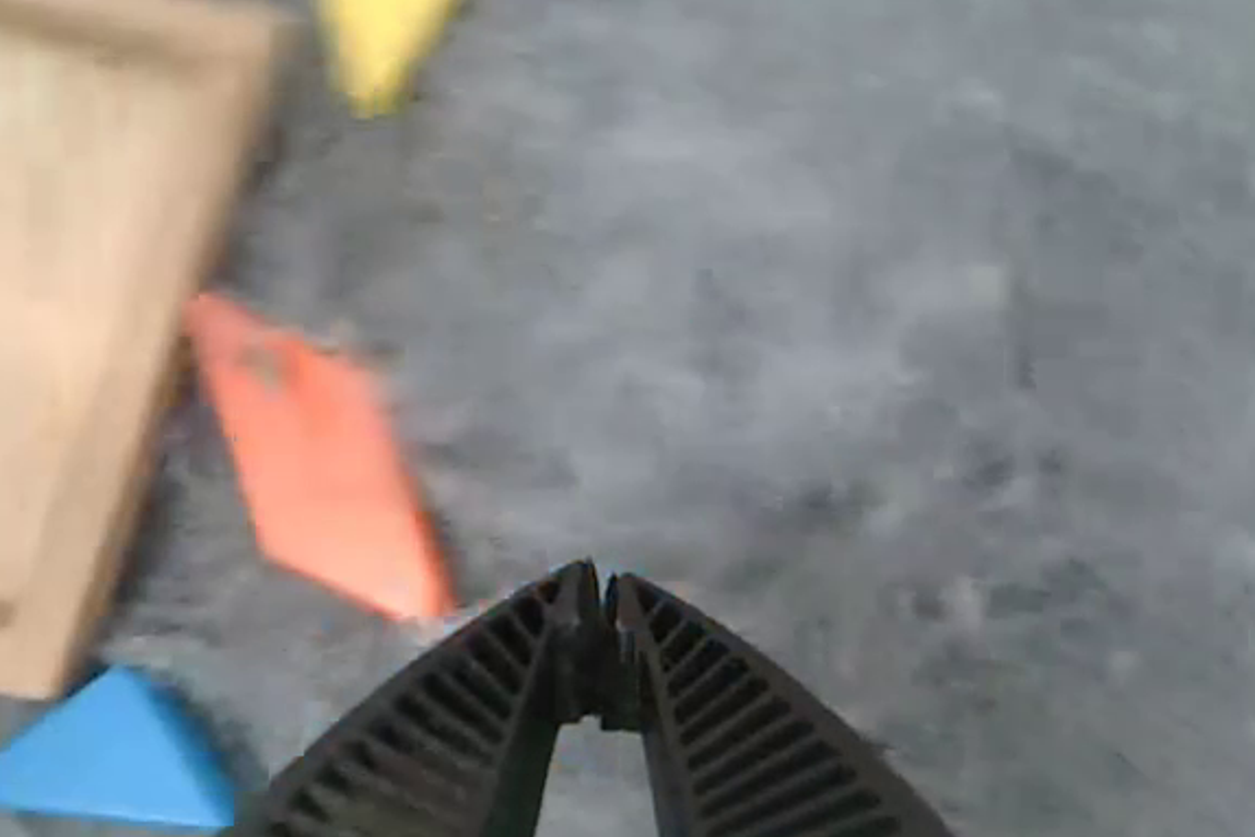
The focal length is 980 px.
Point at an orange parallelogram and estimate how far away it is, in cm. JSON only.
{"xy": [315, 462], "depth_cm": 16.5}
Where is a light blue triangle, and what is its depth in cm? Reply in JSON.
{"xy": [106, 752], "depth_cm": 15.6}
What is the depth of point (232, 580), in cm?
17.0
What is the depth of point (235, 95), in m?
0.18
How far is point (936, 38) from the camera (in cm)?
20.6
